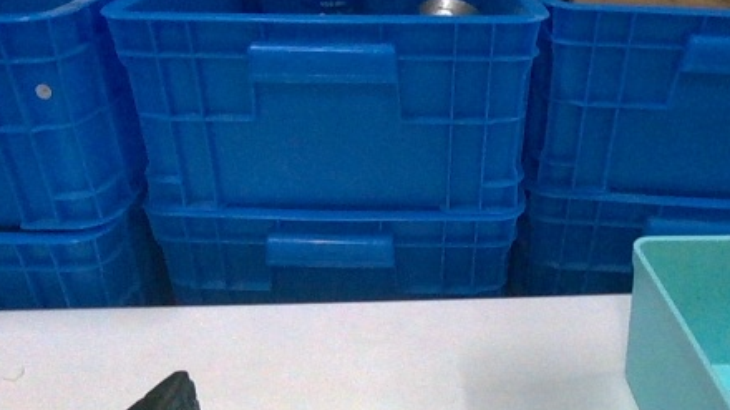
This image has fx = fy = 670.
distance from fingertips to the blue box at [667, 346]?
a: 11.5 inches b: 23.4 inches
a: 11.5 inches
